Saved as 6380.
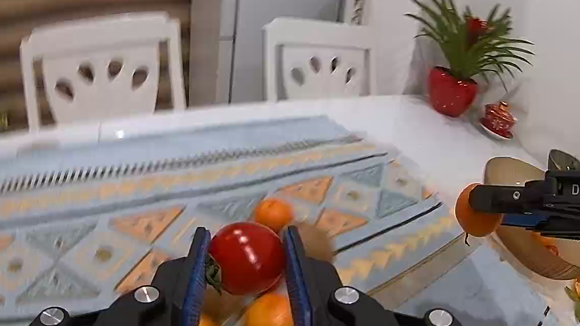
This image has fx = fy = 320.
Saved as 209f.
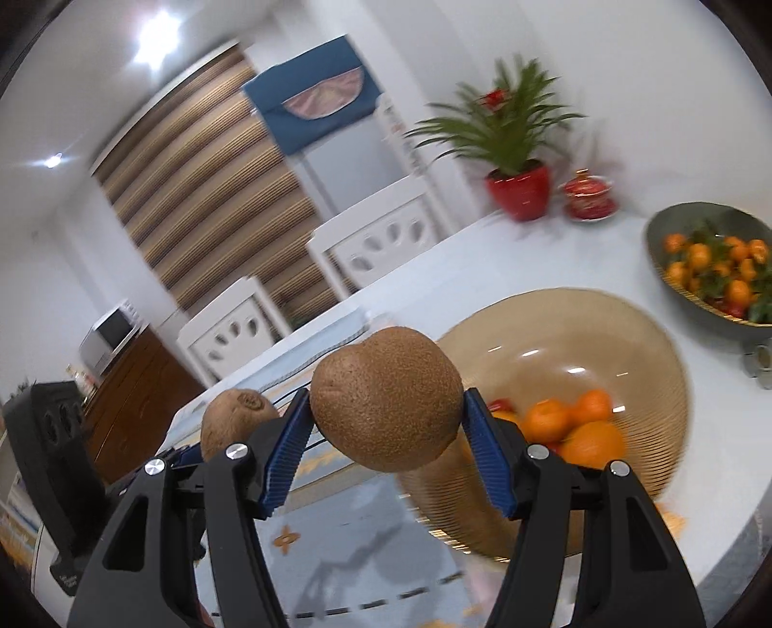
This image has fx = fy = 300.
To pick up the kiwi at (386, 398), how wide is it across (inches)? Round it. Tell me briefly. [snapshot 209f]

2 in

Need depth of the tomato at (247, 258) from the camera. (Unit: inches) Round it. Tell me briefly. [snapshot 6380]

Approximately 4 in.

